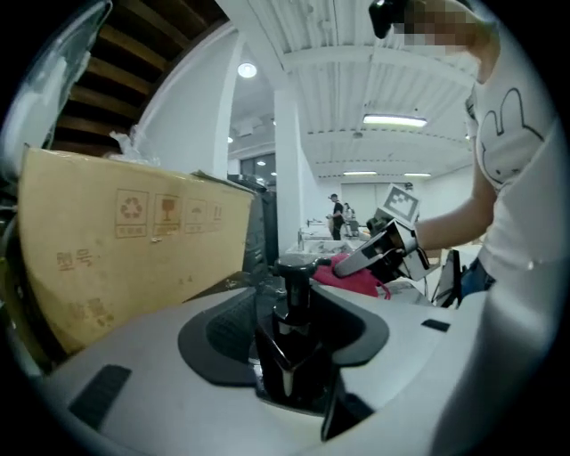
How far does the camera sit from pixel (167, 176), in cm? 17.7 centimeters
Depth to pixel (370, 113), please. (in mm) 1791 millimeters
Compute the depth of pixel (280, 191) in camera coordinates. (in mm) 1349 millimeters
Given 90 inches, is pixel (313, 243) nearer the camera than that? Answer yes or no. yes
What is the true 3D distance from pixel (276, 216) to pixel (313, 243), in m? 0.585 meters
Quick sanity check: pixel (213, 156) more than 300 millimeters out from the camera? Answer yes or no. yes
